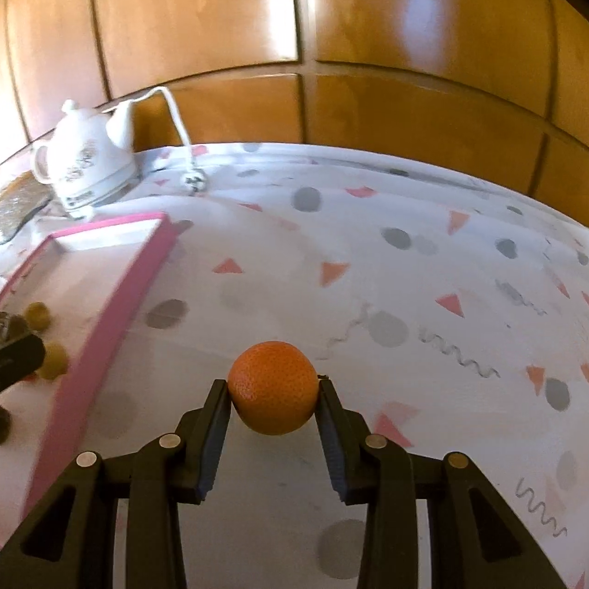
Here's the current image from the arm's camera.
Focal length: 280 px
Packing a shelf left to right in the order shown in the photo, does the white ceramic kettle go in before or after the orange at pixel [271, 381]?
Before.
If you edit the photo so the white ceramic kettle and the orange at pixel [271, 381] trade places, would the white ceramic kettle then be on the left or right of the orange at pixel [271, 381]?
Right.
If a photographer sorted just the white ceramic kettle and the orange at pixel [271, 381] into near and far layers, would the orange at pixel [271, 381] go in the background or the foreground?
The foreground.
